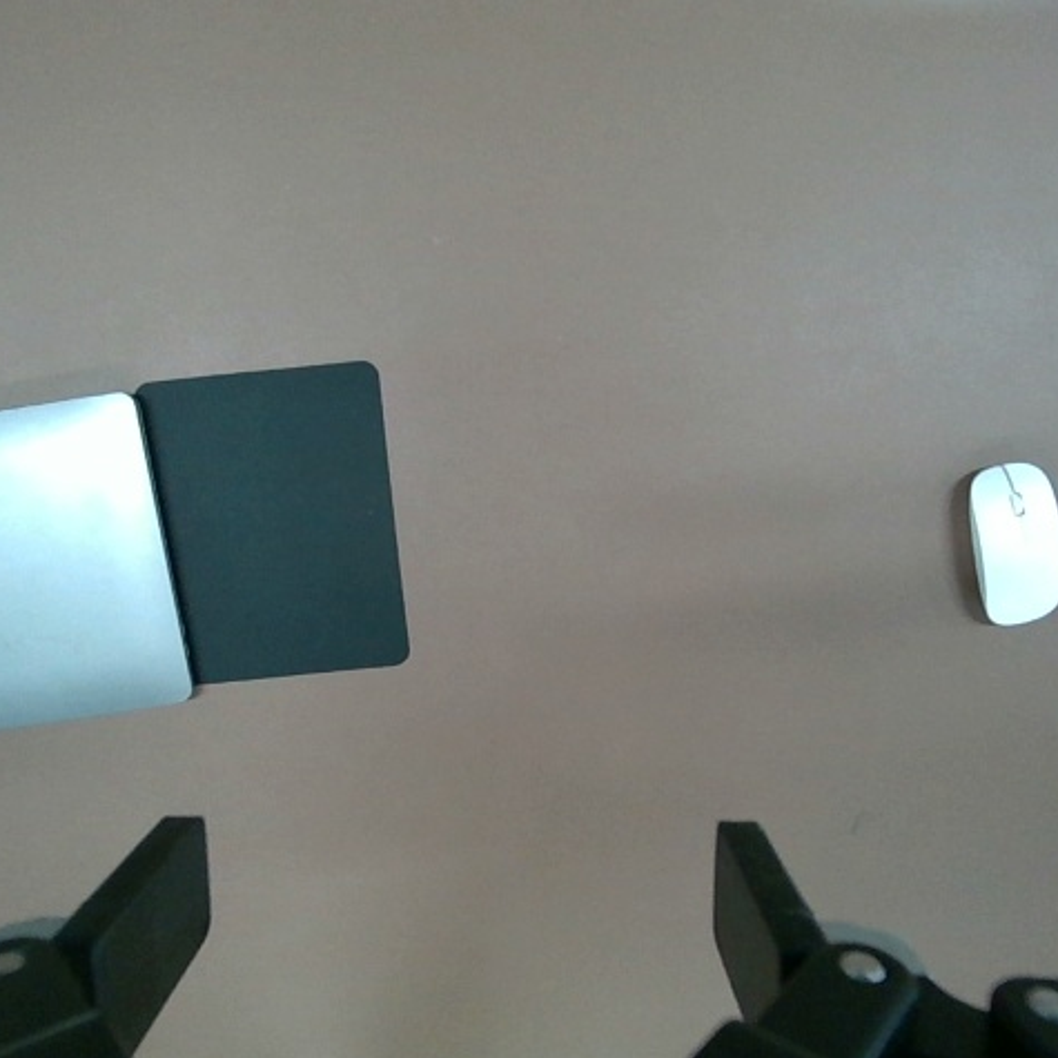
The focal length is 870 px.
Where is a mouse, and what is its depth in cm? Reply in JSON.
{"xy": [1021, 551], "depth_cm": 58.4}
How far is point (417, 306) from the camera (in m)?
0.57
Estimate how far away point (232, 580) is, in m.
0.59
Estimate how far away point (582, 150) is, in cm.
56.4
